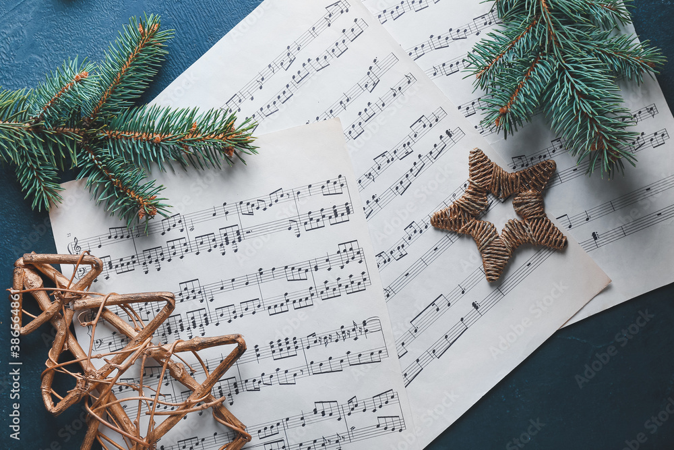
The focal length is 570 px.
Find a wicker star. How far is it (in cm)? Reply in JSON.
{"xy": [513, 228], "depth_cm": 39.0}
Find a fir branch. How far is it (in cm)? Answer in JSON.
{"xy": [178, 137], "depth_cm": 37.0}
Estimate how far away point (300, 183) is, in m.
0.39
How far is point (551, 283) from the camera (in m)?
0.39
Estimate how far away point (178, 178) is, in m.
0.39
